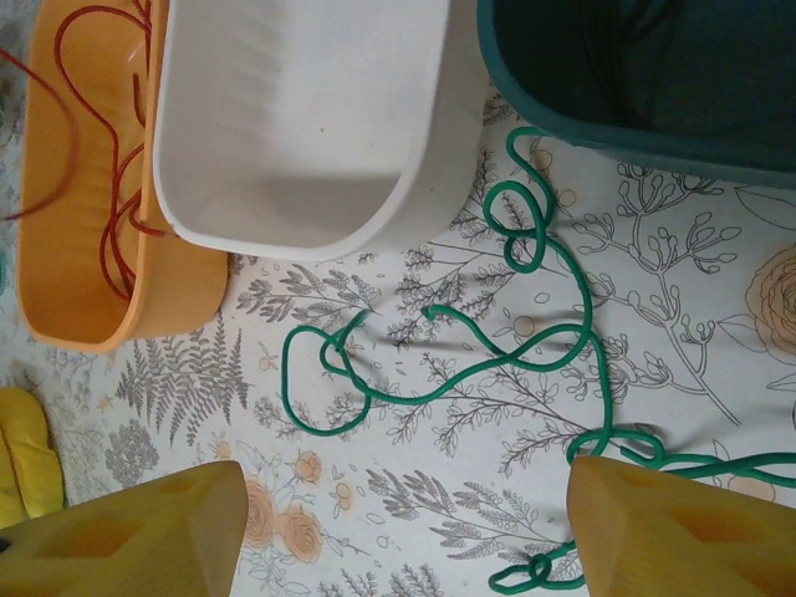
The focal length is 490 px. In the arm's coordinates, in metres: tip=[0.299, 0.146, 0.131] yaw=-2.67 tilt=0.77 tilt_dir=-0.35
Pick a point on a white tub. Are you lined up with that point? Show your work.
White tub: pixel (312, 112)
Where the gripper would land, going straight down: (571, 410)
Gap right in the picture ≈ -0.131 m
Gap up in the picture ≈ 0.157 m
Picture right, in the arm's axes = (cos(yaw), sin(yaw)) = (cos(-2.67), sin(-2.67)) = (-0.891, -0.454)
Picture up, in the arm's axes = (-sin(yaw), cos(yaw)) = (0.454, -0.891)
Move = gap right × picture right + gap up × picture up = -0.131 × (-0.891, -0.454) + 0.157 × (0.454, -0.891) = (0.188, -0.080) m
New position = tip + move = (0.299, 0.146) + (0.188, -0.080) = (0.487, 0.066) m
Length of the move = √(0.188² + (-0.080)²) = 0.204 m
Lined up (within 0.02 m)? 0.204 ≥ 0.02, so no
